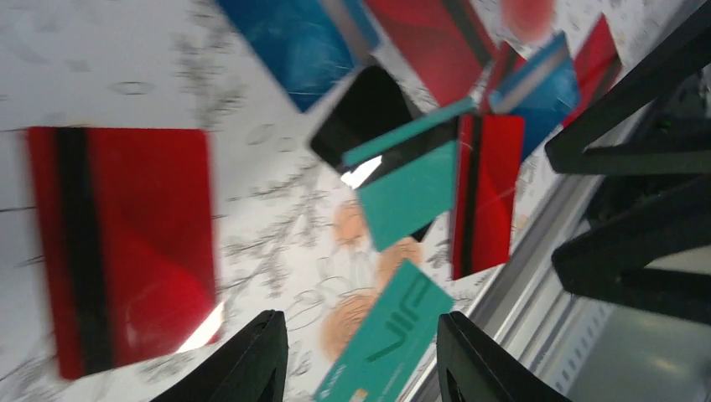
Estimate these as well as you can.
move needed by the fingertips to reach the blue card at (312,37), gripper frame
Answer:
Left by 2.2 centimeters; up by 6.9 centimeters; forward by 9.1 centimeters.
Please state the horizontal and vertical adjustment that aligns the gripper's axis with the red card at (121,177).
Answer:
Left by 8.2 centimeters; up by 2.7 centimeters.
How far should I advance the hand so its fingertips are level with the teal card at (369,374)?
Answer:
6.4 centimeters.
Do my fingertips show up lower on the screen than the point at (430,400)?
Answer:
No.
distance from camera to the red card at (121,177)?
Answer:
12.2 centimeters.
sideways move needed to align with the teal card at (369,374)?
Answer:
Right by 0.4 centimeters.
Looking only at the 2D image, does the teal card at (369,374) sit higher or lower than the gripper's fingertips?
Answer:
Lower.
